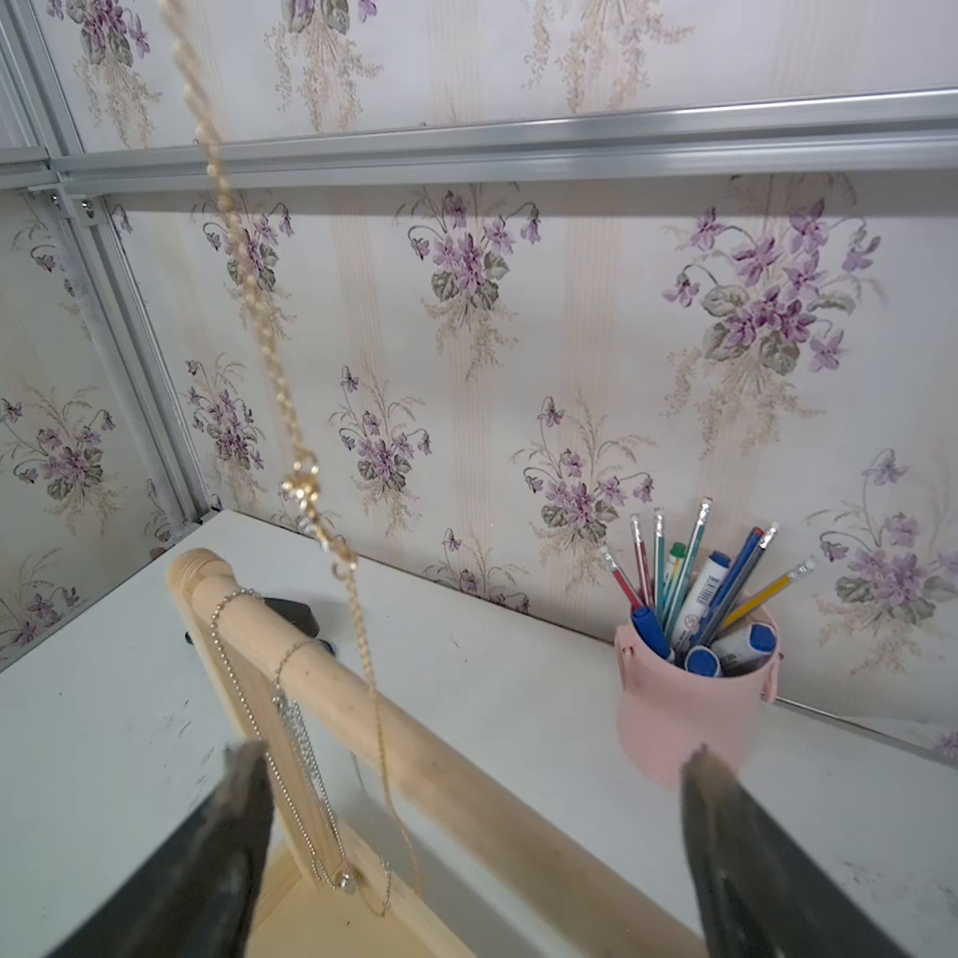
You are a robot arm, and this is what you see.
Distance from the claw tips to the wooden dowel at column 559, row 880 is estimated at 5.7 cm.
